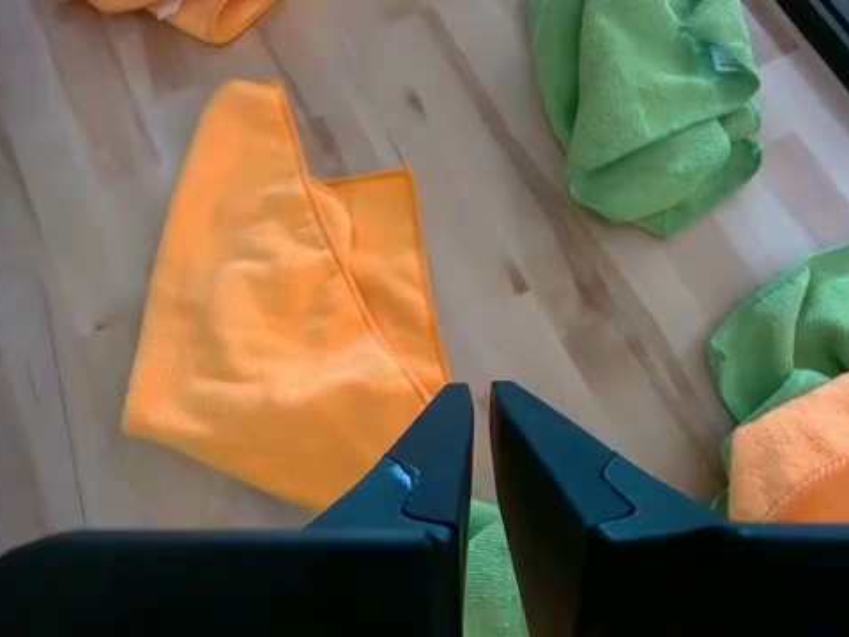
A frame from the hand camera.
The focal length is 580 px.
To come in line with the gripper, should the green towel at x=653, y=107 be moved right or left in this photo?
left
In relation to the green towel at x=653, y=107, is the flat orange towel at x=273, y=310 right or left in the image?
left
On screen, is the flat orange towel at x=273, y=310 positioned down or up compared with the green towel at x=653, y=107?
down
